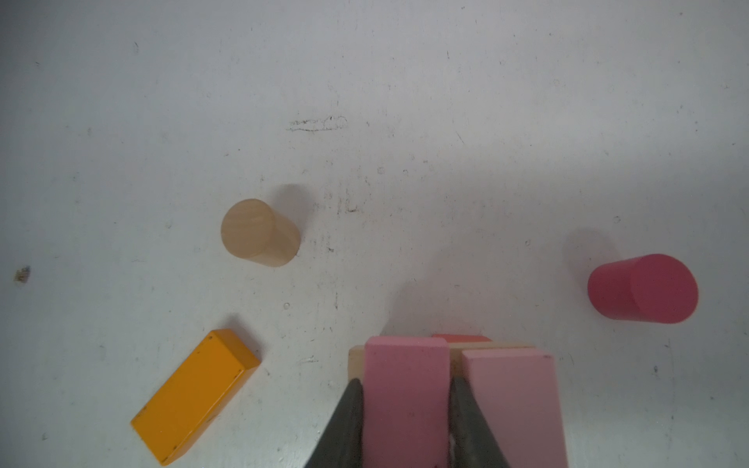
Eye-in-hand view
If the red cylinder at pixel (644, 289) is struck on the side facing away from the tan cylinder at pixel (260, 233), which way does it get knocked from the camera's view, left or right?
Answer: left
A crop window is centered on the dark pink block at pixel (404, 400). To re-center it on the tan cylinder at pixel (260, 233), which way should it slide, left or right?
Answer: left
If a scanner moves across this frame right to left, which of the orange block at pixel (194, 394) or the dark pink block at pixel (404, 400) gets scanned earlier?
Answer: the dark pink block
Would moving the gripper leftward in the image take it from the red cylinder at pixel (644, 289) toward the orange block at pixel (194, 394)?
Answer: yes
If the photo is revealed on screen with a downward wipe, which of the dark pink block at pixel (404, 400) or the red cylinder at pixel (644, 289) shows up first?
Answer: the red cylinder
